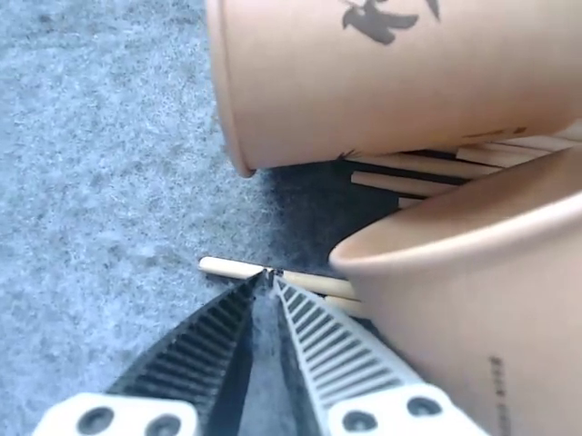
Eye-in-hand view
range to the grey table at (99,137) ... 16 centimetres.
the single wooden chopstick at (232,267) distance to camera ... 14 centimetres.
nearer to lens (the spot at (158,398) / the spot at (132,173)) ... The spot at (158,398).
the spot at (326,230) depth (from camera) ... 14 centimetres.
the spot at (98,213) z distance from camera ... 15 centimetres.
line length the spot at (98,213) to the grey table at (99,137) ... 3 centimetres.
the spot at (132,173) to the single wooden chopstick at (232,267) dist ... 5 centimetres.
